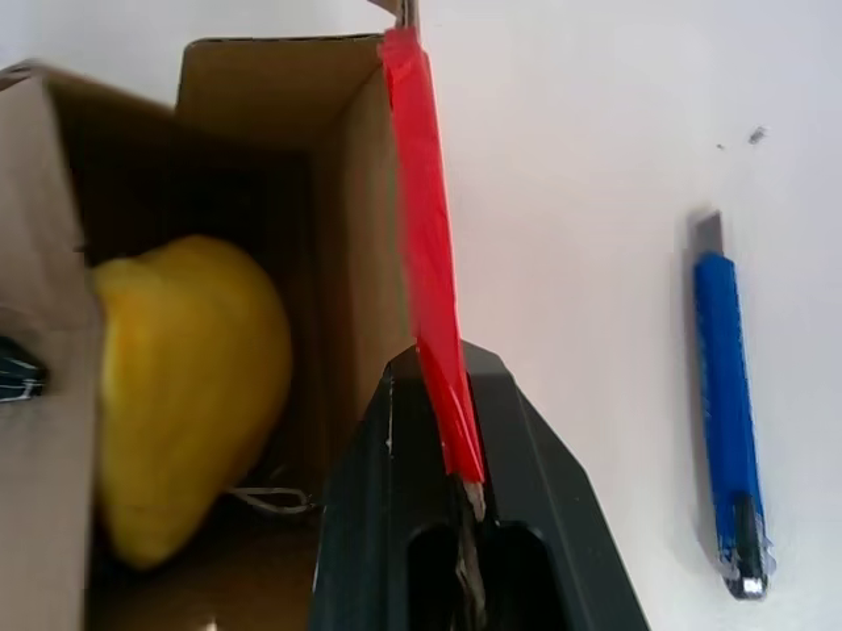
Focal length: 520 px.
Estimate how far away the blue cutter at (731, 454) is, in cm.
18.5
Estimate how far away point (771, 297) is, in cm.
19.1
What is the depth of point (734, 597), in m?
0.183
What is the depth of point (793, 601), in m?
0.180
